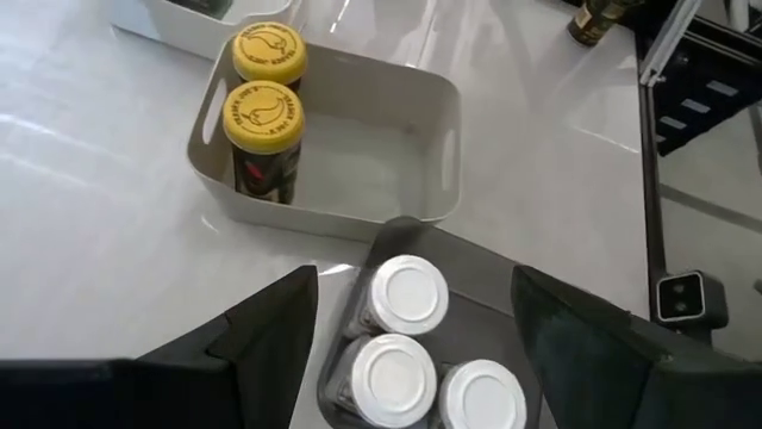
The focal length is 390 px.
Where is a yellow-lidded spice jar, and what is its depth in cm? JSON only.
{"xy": [263, 113], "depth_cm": 24.1}
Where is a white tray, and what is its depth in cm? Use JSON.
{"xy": [379, 165], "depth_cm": 37.3}
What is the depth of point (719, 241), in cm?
163.3
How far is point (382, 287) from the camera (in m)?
0.21
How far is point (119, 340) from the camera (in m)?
0.27
